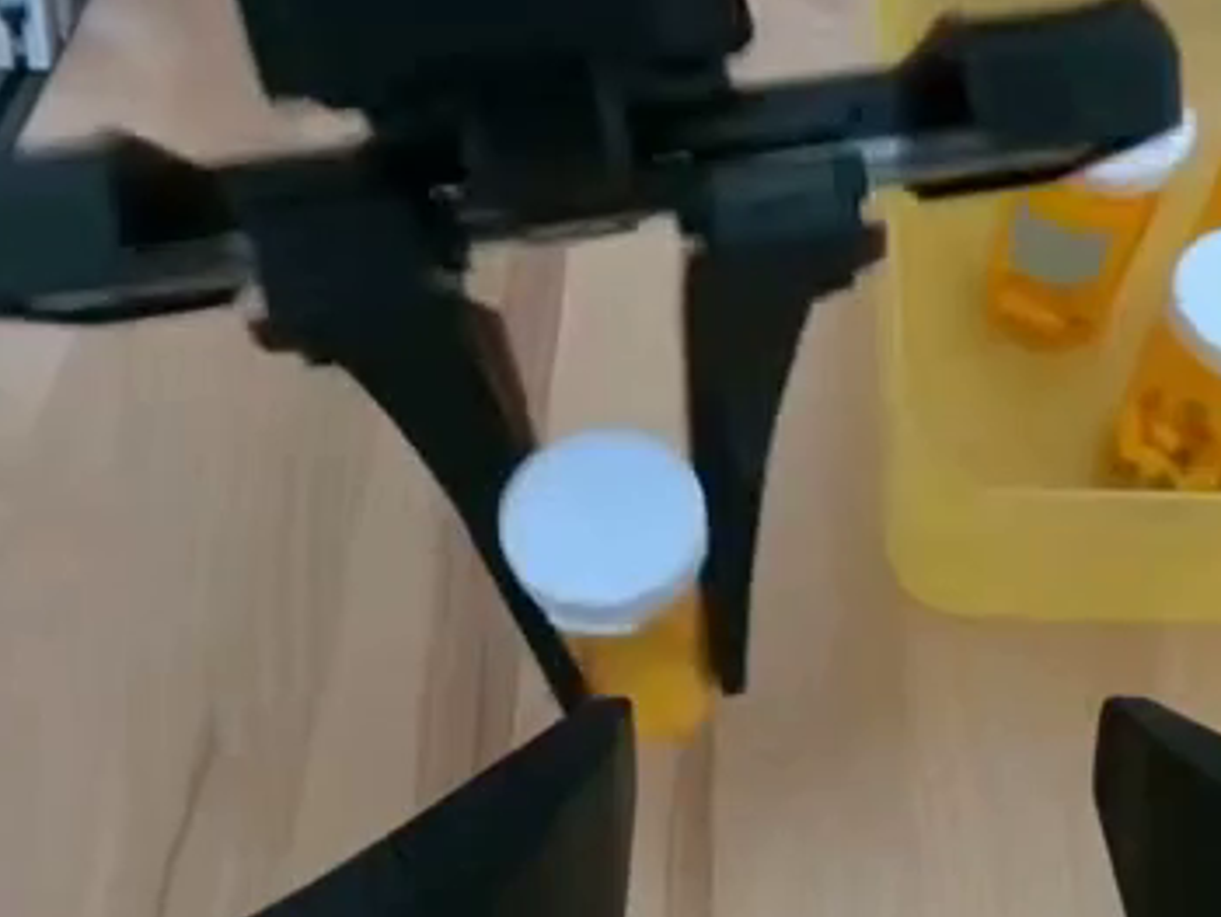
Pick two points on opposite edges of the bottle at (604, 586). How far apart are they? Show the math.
Actual span ≈ 2.1 cm
Edge pixels: (527, 590), (694, 582)
Span in pixels = √((694 - 527)² + (590 - 582)²) = 167 px
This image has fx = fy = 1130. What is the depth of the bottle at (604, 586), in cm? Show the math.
Depth = focal length × actual span / span in pixels = 1130 × 2.1 / 167 = 14.2 cm
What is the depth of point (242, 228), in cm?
17.8
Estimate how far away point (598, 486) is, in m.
0.150
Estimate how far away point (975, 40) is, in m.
0.158
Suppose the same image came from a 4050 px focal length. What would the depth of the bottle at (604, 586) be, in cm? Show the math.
Depth = focal length × actual span / span in pixels = 4050 × 2.1 / 167 = 50.9 cm
